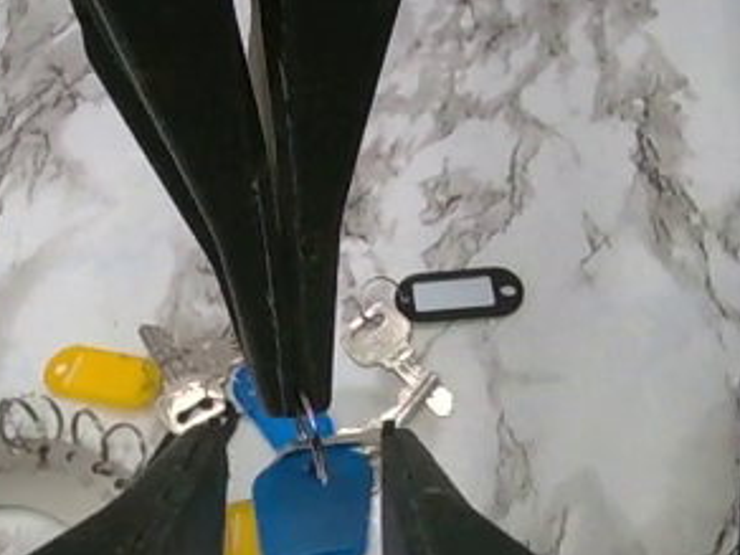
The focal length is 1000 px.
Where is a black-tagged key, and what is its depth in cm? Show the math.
Pixel: (452, 292)
Endpoints: (396, 300), (522, 290)
Apparent size = √((522 − 396)² + (300 − 290)²) = 126 px
Real size ≈ 4.8 cm
Distance = focal length × real size / apparent size = 1000 × 4.8 / 126 = 38.1 cm
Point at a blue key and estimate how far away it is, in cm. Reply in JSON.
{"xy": [300, 515], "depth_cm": 16.8}
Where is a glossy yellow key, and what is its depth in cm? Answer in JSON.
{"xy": [105, 373], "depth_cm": 37.3}
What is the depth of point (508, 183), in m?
0.408
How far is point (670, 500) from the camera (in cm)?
32.6
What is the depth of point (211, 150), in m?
0.133
